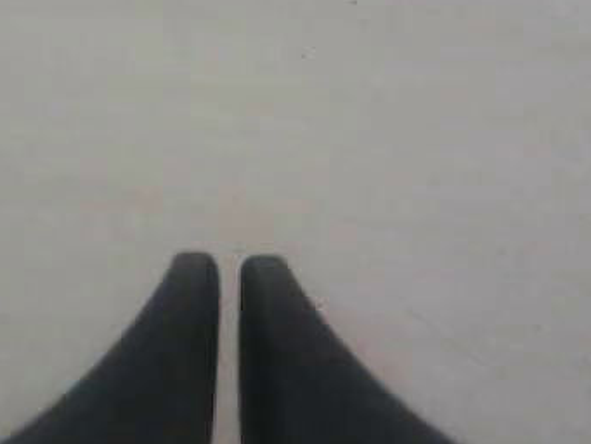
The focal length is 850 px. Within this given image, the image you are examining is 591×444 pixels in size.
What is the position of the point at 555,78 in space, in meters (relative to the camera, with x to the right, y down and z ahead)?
(0.168, -0.093, 0.560)

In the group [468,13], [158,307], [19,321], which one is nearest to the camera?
[158,307]

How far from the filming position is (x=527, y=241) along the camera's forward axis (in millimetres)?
426

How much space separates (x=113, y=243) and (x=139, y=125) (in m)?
0.099

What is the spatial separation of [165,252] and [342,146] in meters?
0.131

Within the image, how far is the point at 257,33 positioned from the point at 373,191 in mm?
180

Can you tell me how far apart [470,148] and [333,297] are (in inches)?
5.97

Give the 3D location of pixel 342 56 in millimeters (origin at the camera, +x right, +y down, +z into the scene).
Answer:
(31, -109, 557)

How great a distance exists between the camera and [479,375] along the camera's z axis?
358 mm

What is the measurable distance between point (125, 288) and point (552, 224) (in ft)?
0.701

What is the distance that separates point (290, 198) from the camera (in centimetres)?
43.3

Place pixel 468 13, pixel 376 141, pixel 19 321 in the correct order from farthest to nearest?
pixel 468 13, pixel 376 141, pixel 19 321

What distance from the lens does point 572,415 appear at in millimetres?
348

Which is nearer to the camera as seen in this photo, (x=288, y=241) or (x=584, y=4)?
(x=288, y=241)

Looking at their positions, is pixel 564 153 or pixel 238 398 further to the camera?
pixel 564 153

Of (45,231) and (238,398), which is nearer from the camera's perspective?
(238,398)

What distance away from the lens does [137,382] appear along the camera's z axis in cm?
8.0

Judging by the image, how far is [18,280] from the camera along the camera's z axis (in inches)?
14.60

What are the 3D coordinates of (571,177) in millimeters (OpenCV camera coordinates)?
(148, -25, 474)

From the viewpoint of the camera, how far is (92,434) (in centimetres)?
7.0

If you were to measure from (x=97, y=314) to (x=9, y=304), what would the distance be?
0.038 meters

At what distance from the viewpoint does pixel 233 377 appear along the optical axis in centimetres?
10.7

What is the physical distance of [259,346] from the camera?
0.295 feet
